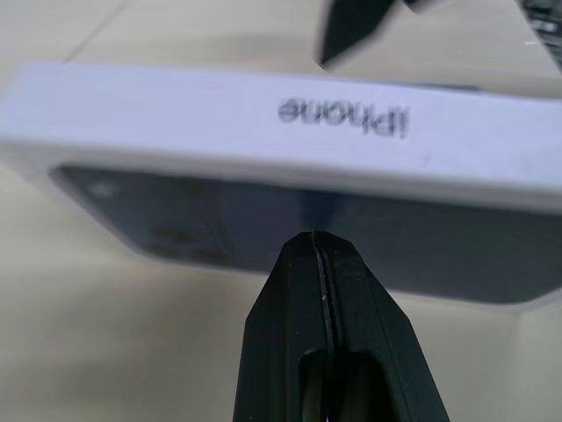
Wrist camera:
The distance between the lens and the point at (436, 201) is 75 mm.
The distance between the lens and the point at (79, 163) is 81 mm.
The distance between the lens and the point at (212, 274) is 129 mm.
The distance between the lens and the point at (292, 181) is 76 mm.
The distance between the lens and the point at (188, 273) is 130 mm.
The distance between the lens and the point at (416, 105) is 74 mm.
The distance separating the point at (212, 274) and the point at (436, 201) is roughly 84 mm.
